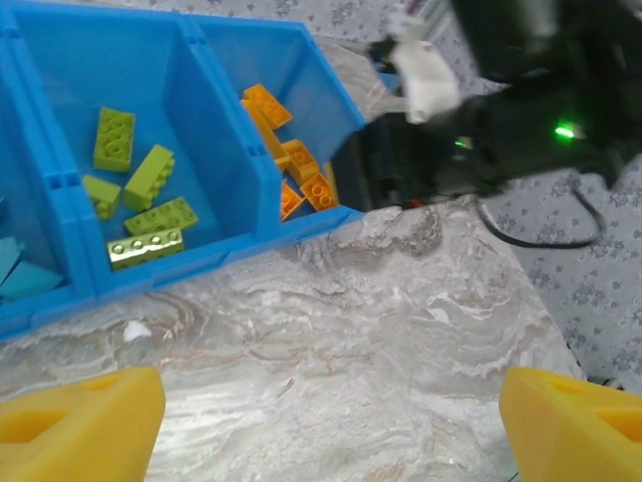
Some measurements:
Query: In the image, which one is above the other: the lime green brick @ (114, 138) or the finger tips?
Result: the lime green brick @ (114, 138)
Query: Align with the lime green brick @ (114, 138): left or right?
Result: left
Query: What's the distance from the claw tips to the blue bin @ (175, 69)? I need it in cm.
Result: 41.8
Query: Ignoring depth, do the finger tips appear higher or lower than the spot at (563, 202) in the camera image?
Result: lower
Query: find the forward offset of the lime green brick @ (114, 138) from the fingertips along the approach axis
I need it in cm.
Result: 33.2
